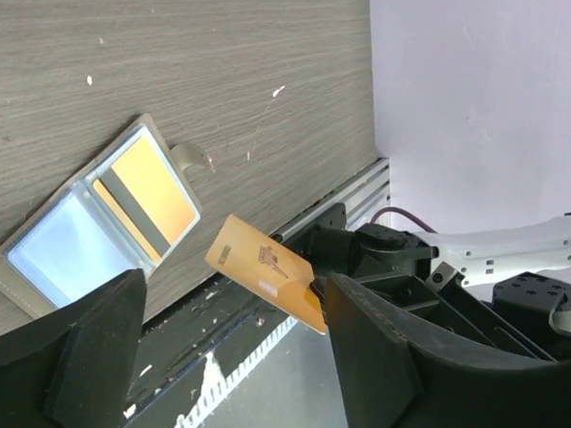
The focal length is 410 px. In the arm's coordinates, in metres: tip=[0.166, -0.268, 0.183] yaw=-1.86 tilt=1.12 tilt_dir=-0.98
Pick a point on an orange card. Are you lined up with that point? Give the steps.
Orange card: at (156, 183)
Where the gripper would land, going straight down: (24, 241)
Error right in the image ~ 0.099 m
Error up in the image ~ 0.034 m
Image right, in the arm's axes = (cos(yaw), sin(yaw)) = (cos(-1.86), sin(-1.86)) = (-0.285, -0.958)
Image up, in the arm's axes = (-sin(yaw), cos(yaw)) = (0.958, -0.285)
Move = error right * image right + error up * image up = 0.099 * (-0.285, -0.958) + 0.034 * (0.958, -0.285) = (0.004, -0.105) m
Target = tip + move = (0.166, -0.268) + (0.004, -0.105) = (0.170, -0.373) m
Distance to move = sqrt(0.004**2 + (-0.105)**2) = 0.105 m
Lined up (within 0.02 m)? 0.105 >= 0.02, so no
